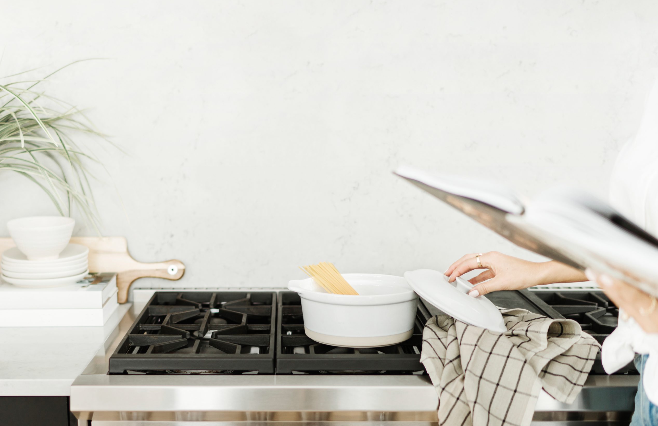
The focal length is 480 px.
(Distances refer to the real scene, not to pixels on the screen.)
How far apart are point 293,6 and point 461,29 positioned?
0.46m

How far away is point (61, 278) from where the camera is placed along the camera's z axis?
45.4 inches

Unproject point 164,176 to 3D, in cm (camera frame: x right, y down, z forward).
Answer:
(-45, -10, 131)

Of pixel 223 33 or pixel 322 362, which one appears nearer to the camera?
pixel 322 362

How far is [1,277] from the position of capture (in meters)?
1.20

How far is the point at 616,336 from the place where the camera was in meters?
0.76

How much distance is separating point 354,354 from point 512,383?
28cm

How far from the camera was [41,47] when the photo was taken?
4.09 ft

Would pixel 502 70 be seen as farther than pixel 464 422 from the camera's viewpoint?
Yes

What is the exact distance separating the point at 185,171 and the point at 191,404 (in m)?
0.68

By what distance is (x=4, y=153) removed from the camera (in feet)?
4.01

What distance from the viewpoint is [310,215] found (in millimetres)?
1353

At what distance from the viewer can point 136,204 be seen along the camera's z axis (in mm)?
1313

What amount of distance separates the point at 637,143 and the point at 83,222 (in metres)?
1.28

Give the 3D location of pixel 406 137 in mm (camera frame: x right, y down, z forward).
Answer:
(216, -211, 1335)

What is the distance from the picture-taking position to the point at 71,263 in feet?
3.83

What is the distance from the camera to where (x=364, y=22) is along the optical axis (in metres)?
1.29

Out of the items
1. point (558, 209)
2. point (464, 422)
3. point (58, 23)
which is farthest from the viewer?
point (58, 23)

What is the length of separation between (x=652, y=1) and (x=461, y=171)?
2.30 ft

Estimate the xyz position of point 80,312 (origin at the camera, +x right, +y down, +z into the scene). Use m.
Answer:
(-0.58, 0.23, 1.12)

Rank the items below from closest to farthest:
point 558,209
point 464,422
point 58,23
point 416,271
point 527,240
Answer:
point 558,209 < point 527,240 < point 464,422 < point 416,271 < point 58,23

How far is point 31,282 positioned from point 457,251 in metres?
1.10
